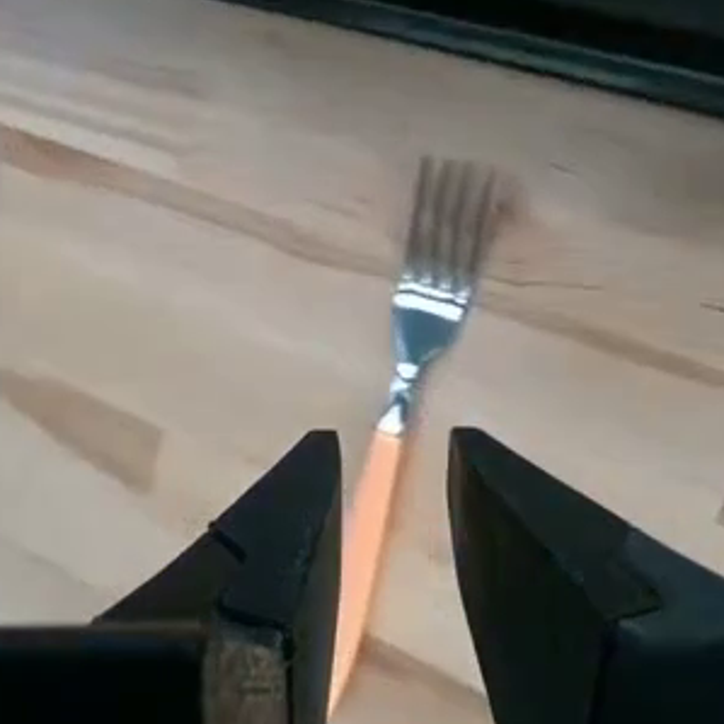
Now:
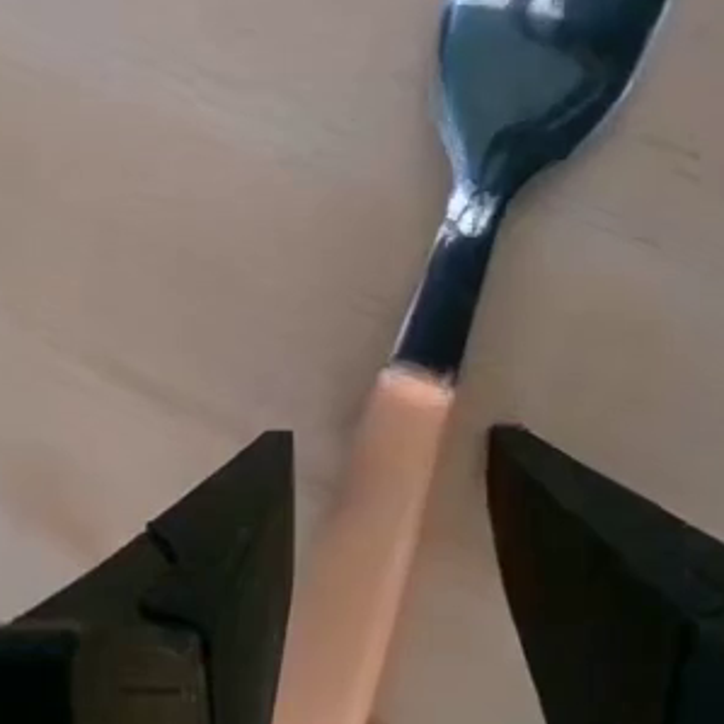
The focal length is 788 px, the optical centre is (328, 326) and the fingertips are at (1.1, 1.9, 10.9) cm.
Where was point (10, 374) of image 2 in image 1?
[183, 455]
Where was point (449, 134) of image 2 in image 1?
[398, 341]
